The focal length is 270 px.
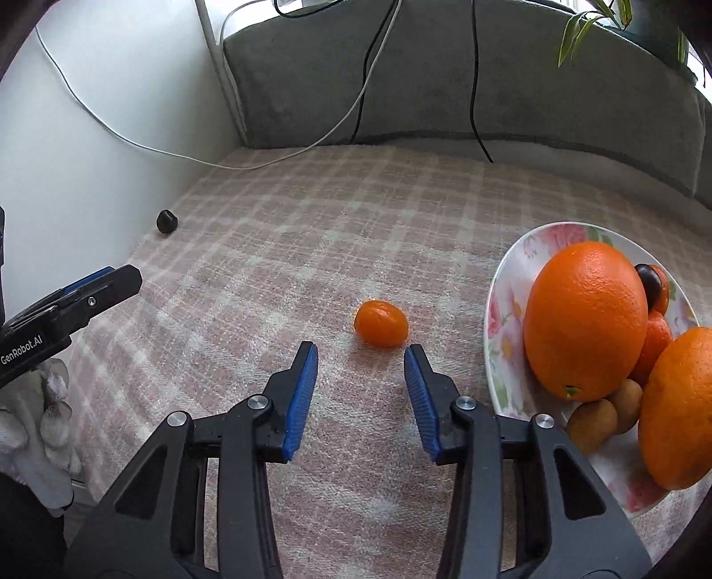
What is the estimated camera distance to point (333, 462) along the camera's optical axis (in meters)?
0.11

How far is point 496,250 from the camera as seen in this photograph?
0.572 feet

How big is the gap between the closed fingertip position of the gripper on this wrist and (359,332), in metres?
0.01

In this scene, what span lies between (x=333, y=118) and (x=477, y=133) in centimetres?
17.8

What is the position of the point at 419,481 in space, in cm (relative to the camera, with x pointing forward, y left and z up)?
(9.5, -2.7, -8.8)

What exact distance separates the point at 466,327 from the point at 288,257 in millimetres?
134

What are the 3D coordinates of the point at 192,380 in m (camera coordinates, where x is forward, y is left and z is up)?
(0.143, 0.104, -0.062)

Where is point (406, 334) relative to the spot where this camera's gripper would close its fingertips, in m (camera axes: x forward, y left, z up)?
(0.008, -0.024, 0.010)

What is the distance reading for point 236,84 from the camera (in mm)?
302

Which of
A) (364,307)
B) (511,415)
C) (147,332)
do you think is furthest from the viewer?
(147,332)

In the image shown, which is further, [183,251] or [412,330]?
[183,251]

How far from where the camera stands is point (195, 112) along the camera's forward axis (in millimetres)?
289

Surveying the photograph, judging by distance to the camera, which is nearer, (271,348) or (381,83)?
(271,348)

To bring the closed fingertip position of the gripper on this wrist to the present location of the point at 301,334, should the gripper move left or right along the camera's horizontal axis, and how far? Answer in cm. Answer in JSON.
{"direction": "left", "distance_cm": 3.4}

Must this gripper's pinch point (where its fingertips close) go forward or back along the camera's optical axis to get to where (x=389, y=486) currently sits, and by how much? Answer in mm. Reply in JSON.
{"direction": "back", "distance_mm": 33}

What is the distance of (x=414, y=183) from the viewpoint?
239mm

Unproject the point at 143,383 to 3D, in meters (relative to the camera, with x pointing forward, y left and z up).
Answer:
(0.142, 0.154, -0.073)

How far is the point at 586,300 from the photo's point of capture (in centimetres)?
7.3

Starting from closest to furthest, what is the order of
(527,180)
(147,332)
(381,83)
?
(147,332), (527,180), (381,83)

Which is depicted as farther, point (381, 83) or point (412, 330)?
point (381, 83)

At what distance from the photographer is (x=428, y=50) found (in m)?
0.20

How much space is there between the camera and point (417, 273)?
17.3cm

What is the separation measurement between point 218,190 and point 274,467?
314 mm

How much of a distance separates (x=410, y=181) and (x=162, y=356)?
256 millimetres

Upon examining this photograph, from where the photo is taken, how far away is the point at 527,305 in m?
0.11

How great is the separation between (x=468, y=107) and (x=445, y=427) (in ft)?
0.99

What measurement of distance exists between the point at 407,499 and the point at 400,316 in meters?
0.09
